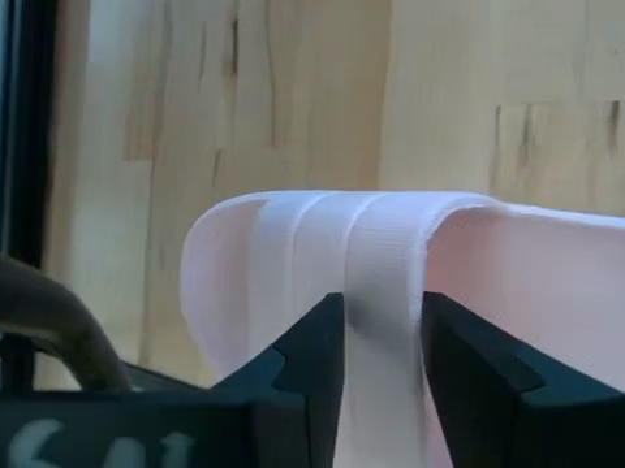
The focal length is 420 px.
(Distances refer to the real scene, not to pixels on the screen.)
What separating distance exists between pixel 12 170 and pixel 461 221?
0.275 m

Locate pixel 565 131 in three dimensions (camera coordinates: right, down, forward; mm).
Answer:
(86, -35, 137)

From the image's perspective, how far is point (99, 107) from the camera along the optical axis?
256 millimetres

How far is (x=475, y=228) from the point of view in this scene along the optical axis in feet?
0.448

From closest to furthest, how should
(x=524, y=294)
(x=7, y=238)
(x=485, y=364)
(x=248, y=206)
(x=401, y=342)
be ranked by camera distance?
(x=485, y=364) < (x=401, y=342) < (x=524, y=294) < (x=248, y=206) < (x=7, y=238)

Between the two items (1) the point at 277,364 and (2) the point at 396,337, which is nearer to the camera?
(1) the point at 277,364

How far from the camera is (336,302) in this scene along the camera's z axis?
97 millimetres

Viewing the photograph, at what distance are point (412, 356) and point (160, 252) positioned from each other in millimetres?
171

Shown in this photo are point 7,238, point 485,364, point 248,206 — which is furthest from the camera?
point 7,238

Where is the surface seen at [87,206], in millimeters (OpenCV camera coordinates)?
(-133, -17, 261)

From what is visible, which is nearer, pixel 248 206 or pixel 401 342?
pixel 401 342

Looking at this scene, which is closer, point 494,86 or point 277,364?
point 277,364

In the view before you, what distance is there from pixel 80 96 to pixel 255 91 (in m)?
0.132

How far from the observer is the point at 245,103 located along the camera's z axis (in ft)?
0.670

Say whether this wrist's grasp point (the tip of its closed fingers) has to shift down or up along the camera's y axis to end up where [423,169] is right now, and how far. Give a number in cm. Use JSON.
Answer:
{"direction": "up", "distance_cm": 4.5}

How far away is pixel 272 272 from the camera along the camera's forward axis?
0.136 m

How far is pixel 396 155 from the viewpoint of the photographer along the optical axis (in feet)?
0.547

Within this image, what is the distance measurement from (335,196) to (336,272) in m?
0.026

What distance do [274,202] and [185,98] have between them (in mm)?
114

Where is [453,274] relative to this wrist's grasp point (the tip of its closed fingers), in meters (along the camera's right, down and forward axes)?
(0.029, -0.006, 0.031)

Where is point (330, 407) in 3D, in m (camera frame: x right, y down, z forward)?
(0.003, 0.031, 0.074)

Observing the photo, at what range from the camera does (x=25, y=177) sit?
0.278 meters

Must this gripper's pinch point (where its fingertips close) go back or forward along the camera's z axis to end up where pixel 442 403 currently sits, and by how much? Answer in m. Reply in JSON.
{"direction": "back", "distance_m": 0.022}

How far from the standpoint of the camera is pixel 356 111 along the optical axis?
175 mm

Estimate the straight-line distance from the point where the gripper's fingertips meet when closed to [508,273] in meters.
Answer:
0.052

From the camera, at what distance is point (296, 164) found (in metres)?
0.190

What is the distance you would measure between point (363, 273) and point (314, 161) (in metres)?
0.092
